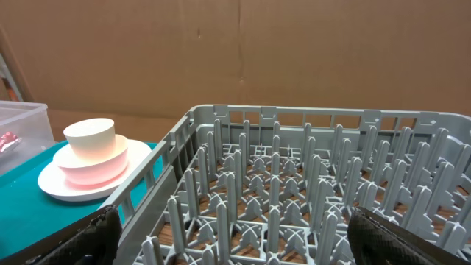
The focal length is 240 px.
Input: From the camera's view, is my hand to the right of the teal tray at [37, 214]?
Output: yes
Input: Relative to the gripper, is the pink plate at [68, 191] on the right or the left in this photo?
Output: left
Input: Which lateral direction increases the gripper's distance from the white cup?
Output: right
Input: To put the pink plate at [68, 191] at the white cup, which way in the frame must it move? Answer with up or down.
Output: up
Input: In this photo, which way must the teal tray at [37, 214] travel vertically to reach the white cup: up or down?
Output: up
